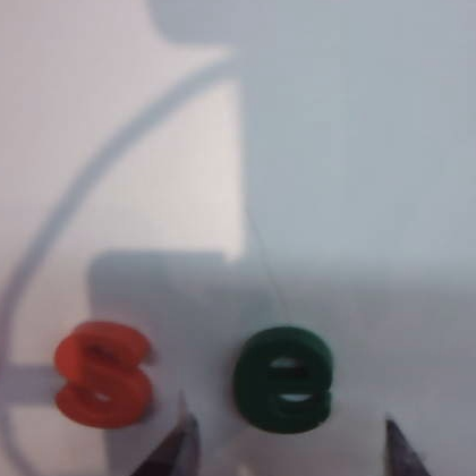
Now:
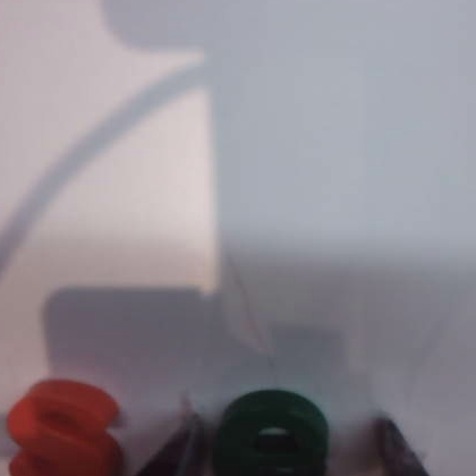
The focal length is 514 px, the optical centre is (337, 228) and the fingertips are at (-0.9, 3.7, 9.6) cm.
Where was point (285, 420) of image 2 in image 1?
[295, 349]
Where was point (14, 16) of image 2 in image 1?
[69, 10]
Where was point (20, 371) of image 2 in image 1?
[67, 313]
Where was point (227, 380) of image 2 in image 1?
[246, 321]
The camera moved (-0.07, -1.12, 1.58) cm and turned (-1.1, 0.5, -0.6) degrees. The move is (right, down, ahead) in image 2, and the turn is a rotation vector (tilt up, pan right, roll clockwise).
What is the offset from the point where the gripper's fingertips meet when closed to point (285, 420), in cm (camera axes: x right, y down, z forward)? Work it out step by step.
Same point in image 1: (295, 349)
Lens distortion: small
With the camera's turn undone = (295, 349) rotated by (1.1, -0.5, 0.6) degrees = (289, 338)
Shift in y = 338 - 420 = -82 px
Pixels from centre = 338 - 228 = 110 px
Depth = (focal length * move down - pixels from centre * move ahead) / shift = (514 * (-1.12) - 110 * 1.58) / (-82) = (-575.68 - 173.8) / (-82) = -749.48 / (-82) = 9.1 cm
Right of the camera = (x - centre x) * depth / focal length = (285 - 337) * 9.1 / 514 = -0.9 cm
Down from the camera = (y - centre y) * depth / focal length = (420 - 228) * 9.1 / 514 = 3.4 cm
Offset = (right, down, depth) - fingertips = (-0.9, 3.4, 9.1) - (-0.9, 3.7, 9.6) = (0.0, -0.3, -0.5) cm
Between the fingers? yes
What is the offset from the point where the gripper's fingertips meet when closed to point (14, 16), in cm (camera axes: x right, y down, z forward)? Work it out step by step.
Same point in image 1: (69, 10)
Lens distortion: small
With the camera's turn undone = (69, 10) rotated by (1.1, -0.5, 0.6) degrees = (63, -6)
Shift in x = 63 - 14 = 49 px
Pixels from centre = 63 - 337 = -274 px
Depth = (focal length * move right - pixels from centre * move ahead) / shift = (514 * (-0.07) - (-274) * 1.58) / 49 = (-35.98 - (-432.92)) / 49 = 396.94 / 49 = 8.1 cm
Right of the camera = (x - centre x) * depth / focal length = (14 - 337) * 8.1 / 514 = -5.1 cm
Down from the camera = (y - centre y) * depth / focal length = (16 - 228) * 8.1 / 514 = -3.3 cm
Offset = (right, down, depth) - fingertips = (-5.1, -3.3, 8.1) - (-0.9, 3.7, 9.6) = (-4.2, -7.0, -1.5) cm
Between the fingers? no
